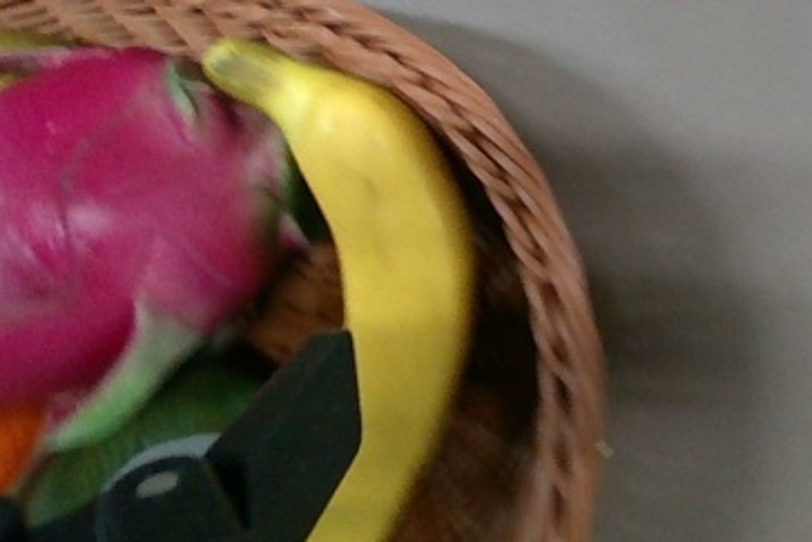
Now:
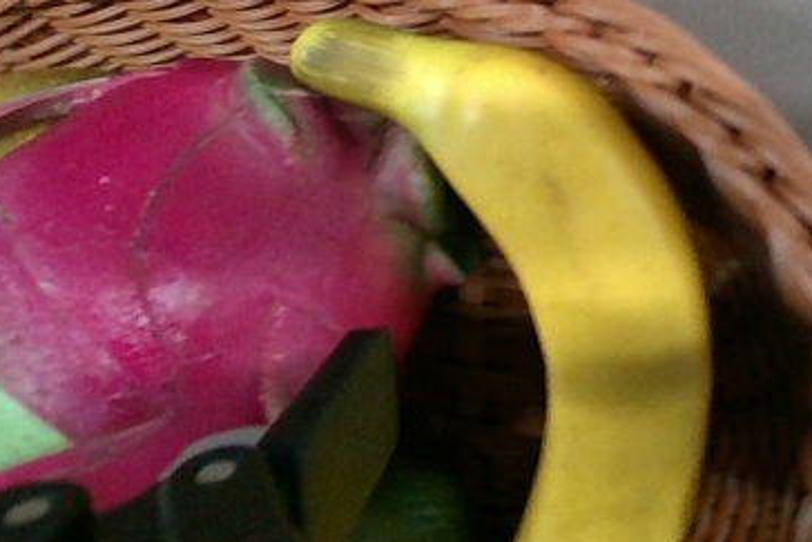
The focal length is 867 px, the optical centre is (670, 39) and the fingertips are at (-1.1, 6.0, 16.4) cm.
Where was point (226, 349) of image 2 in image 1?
[116, 263]
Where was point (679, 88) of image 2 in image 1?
[472, 133]
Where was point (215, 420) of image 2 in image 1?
[99, 312]
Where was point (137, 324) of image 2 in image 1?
[56, 234]
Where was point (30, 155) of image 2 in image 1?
out of view
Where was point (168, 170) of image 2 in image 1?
[99, 128]
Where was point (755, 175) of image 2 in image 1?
[509, 203]
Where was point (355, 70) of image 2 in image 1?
[248, 79]
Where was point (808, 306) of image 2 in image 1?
[527, 302]
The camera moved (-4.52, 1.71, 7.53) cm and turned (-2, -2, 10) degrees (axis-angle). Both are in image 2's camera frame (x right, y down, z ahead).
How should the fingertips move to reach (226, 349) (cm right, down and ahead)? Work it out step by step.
Match in image 1: (116, 263)
Lens distortion: small
Corrected for the turn = (116, 263) rotated by (2, 2, -10) degrees = (206, 314)
Parallax in y = 314 - 349 = -35 px
Pixels from centre = 314 - 39 = 275 px
Depth = (focal length * move down - pixels from centre * move ahead) / parallax = (867 * 1.71 - 275 * 7.53) / (-35) = (1482.57 - 2070.75) / (-35) = -588.18 / (-35) = 16.8 cm
Right of the camera ≈ -8.7 cm
Down from the camera ≈ 6.1 cm
Offset = (right, down, depth) - fingertips = (-8.7, 6.1, 16.8) - (-1.1, 6.0, 16.4) = (-7.6, 0.1, 0.4) cm
Is that point where the fingertips would close? no
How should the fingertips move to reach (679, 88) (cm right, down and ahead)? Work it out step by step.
Match in image 1: (472, 133)
Lens distortion: small
Corrected for the turn = (472, 133) rotated by (2, 2, -10) degrees = (521, 132)
Parallax in x = 521 - 679 = -158 px
Pixels from centre = 521 - 670 = -149 px
Depth = (focal length * move right - pixels from centre * move ahead) / parallax = (867 * (-4.52) - (-149) * 7.53) / (-158) = (-3918.84 - (-1121.97)) / (-158) = -2796.87 / (-158) = 17.7 cm
Right of the camera = (x - centre x) * depth / focal length = (679 - 670) * 17.7 / 867 = 0.2 cm
Down from the camera = (y - centre y) * depth / focal length = (88 - 39) * 17.7 / 867 = 1.0 cm
Offset = (right, down, depth) - fingertips = (0.2, 1.0, 17.7) - (-1.1, 6.0, 16.4) = (1.3, -5.0, 1.3) cm
Is that point where the fingertips would close? no
